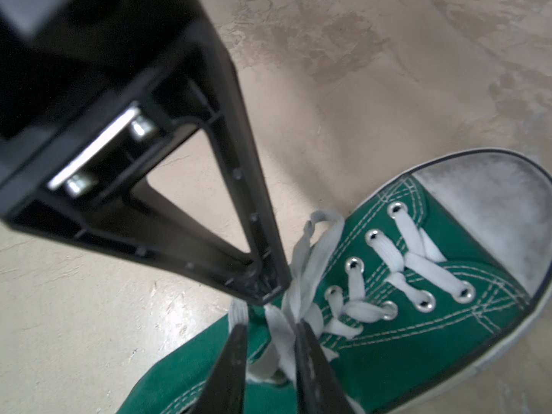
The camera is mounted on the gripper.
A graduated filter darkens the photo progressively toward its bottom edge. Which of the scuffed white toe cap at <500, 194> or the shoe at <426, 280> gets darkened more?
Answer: the shoe
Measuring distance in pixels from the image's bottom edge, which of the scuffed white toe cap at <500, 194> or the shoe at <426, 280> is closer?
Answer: the shoe
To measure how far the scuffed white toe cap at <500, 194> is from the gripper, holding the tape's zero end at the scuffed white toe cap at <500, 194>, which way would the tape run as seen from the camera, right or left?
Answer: left
